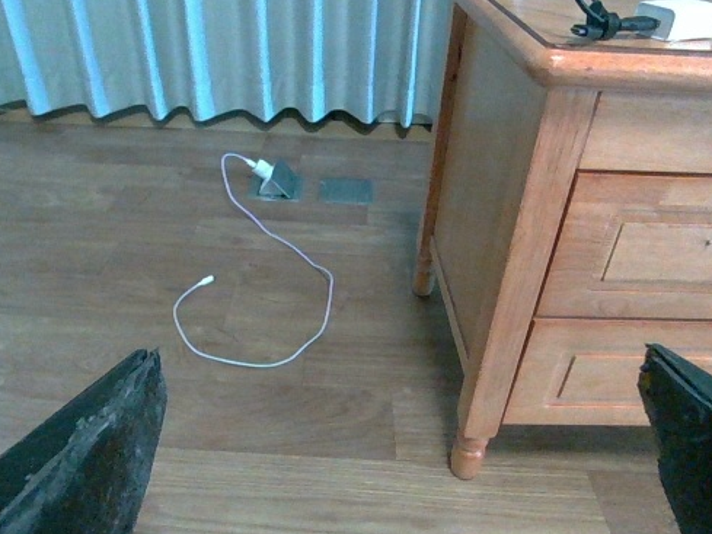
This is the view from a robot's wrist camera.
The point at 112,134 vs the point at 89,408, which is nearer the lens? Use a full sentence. Between the point at 112,134 and the point at 89,408, the lens is nearest to the point at 89,408.
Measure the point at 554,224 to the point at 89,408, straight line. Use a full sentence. The real-world distance between the point at 554,224 and the point at 89,408 is approximately 45.8 centimeters.
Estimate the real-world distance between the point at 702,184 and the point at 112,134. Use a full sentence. Measured in 3D, the distance from the point at 702,184 to the point at 112,134 is 147.6 centimeters.
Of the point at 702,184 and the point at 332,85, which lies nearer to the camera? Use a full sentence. Of the point at 702,184 and the point at 332,85, the camera is closer to the point at 702,184.
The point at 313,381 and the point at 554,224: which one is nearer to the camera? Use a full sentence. Of the two, the point at 313,381 and the point at 554,224, the one nearest the camera is the point at 554,224.
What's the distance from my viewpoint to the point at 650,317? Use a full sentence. From the lens, the point at 650,317 is about 55.8 centimeters away.
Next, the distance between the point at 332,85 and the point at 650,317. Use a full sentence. A straight line from the point at 332,85 to the point at 650,317 would be 121.4 centimeters long.
